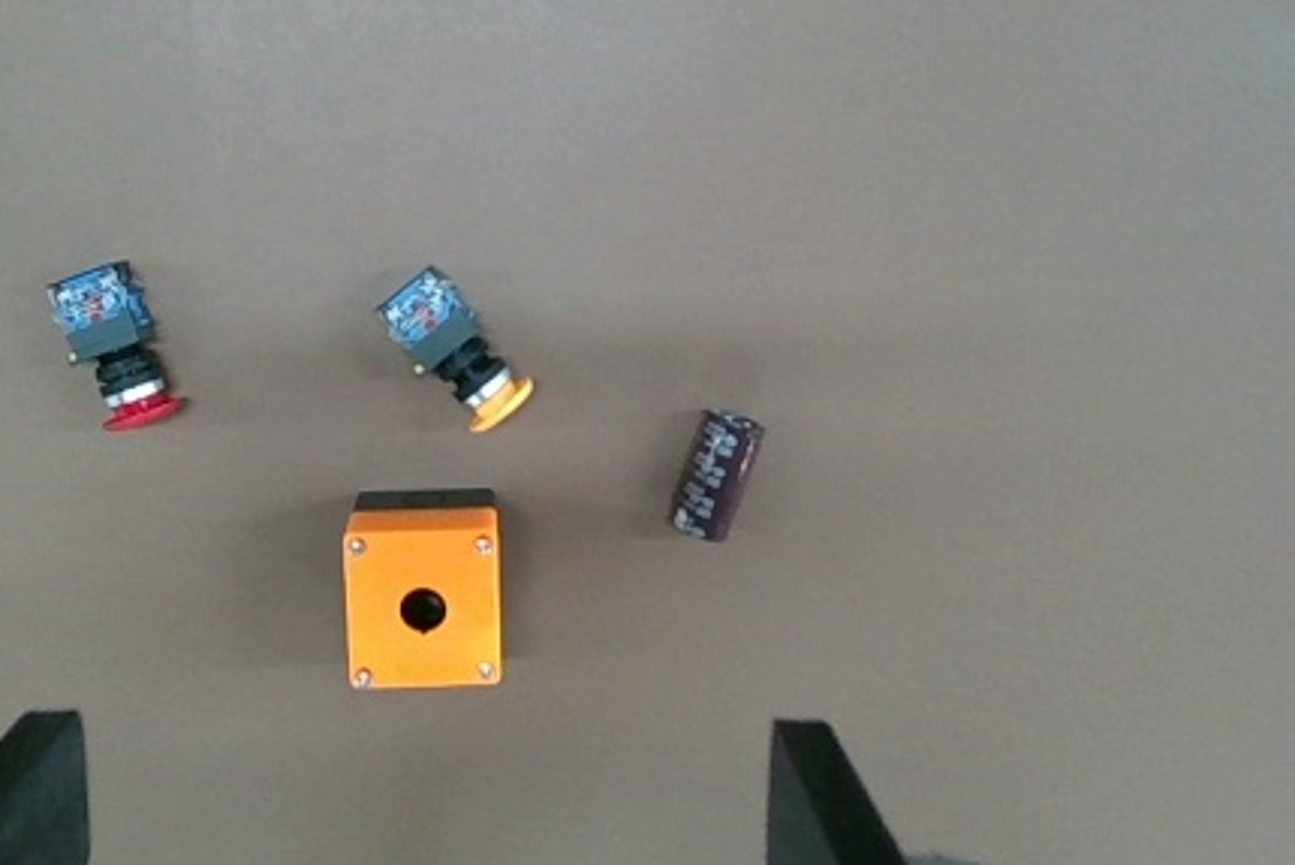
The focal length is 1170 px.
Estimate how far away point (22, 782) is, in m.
0.13
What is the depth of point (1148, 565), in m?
0.62
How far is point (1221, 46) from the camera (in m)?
0.58
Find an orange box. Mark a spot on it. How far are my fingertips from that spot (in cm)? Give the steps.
Where the fingertips would meet: at (439, 748), depth: about 16.4 cm
Orange box: at (420, 547), depth: about 54.4 cm
Ahead = object depth - fingertip depth = 54.4 - 16.4 = 38.0 cm
Right of the fingertips: about -3.4 cm
Down from the fingertips: about 4.4 cm
Distance = sqrt(ahead^2 + right^2 + down^2) = sqrt(38.0^2 + (-3.4)^2 + 4.4^2) = 38.4 cm
